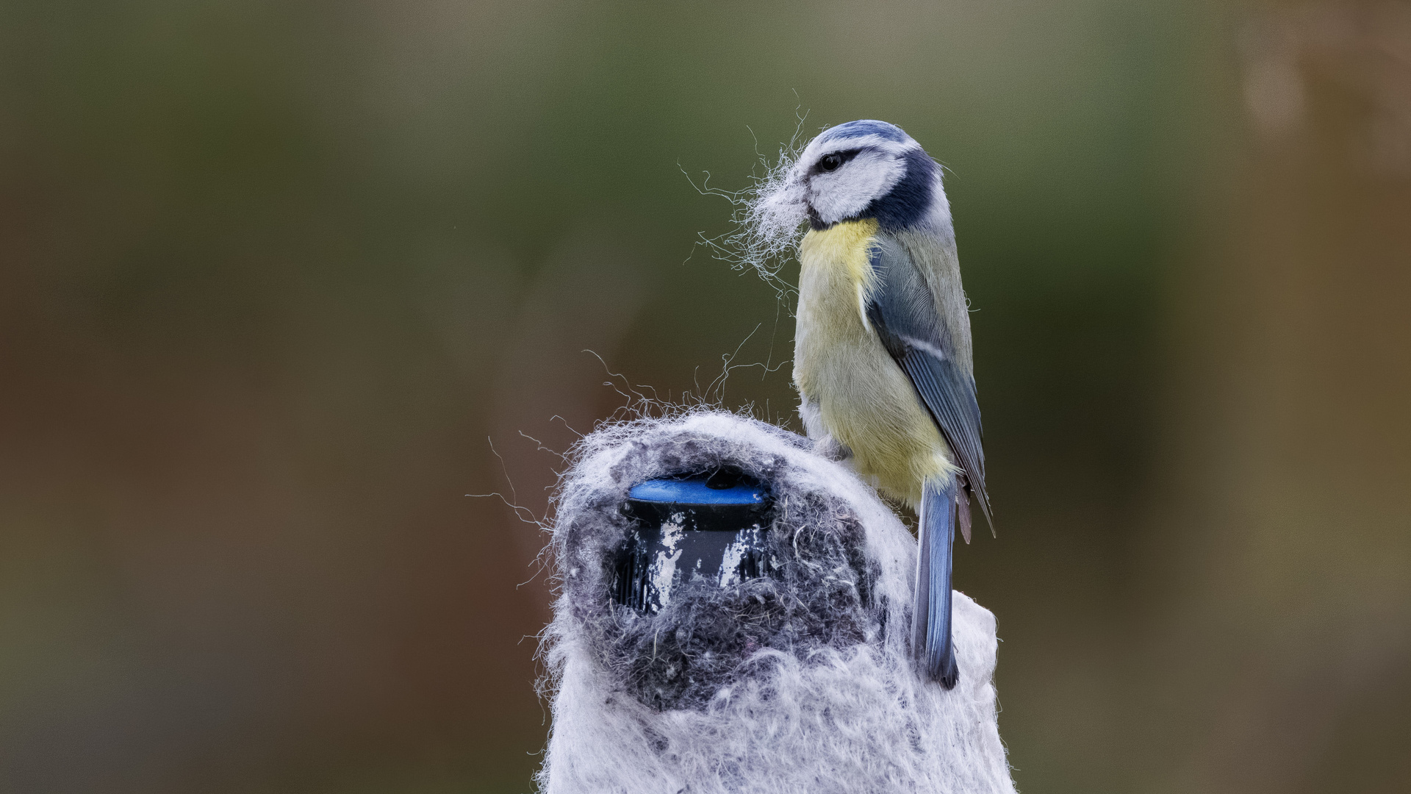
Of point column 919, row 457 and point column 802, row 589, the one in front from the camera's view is point column 802, row 589.
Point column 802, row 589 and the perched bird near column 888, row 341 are 0.081 m apart.
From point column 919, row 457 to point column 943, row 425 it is 0.010 m.
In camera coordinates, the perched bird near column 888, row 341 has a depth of 0.252 m.
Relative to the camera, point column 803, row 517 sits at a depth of 0.190 m.
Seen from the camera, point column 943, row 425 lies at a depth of 0.249 m.
